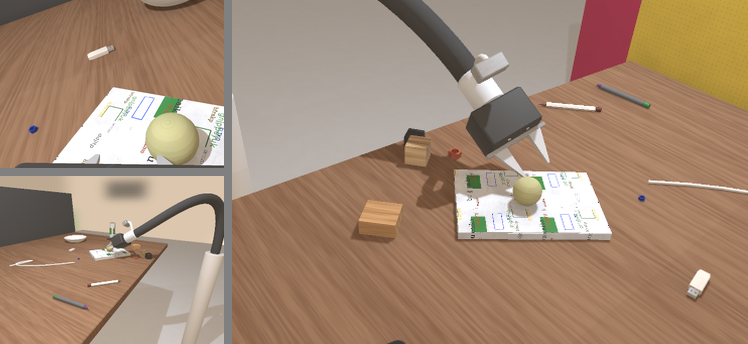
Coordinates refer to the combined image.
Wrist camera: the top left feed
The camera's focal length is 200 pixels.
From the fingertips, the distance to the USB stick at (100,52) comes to 259 millimetres.
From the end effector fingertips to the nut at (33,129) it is 184 millimetres.
